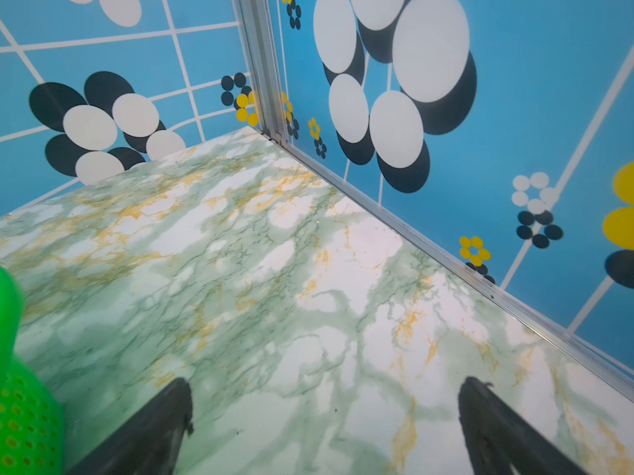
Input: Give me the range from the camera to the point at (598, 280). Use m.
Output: Around 0.196 meters
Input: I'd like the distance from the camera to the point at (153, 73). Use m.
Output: Around 0.380 meters
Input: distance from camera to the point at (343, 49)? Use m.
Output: Around 0.307 meters
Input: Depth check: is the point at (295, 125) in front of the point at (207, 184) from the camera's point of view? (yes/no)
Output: No
